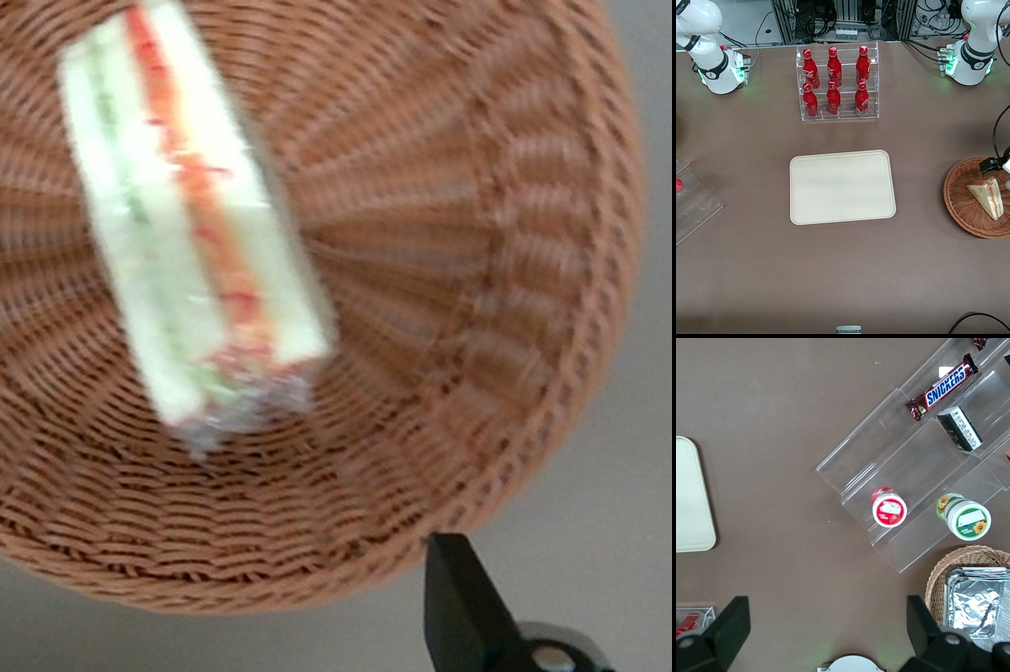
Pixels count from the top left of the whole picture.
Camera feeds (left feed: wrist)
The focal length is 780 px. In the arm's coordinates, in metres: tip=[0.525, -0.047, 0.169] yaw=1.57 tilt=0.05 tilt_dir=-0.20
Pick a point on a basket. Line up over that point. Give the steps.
Basket: pixel (456, 107)
Spot straight below the gripper: (233, 333)
Offset right in the image: about 0.086 m
Offset up in the image: about 0.092 m
Image right, in the arm's axes = (cos(yaw), sin(yaw)) = (cos(1.57), sin(1.57)) = (0.001, 1.000)
Image up, in the arm's axes = (-sin(yaw), cos(yaw)) = (-1.000, 0.001)
Move = offset right * image right + offset up * image up = 0.086 * (0.001, 1.000) + 0.092 * (-1.000, 0.001) = (-0.092, 0.086) m
New position = tip + move = (0.525, -0.047) + (-0.092, 0.086) = (0.433, 0.039) m
Distance to move = sqrt((-0.092)^2 + 0.086^2) = 0.126 m
Lined up before moving (within 0.02 m)? 0.126 >= 0.02, so no
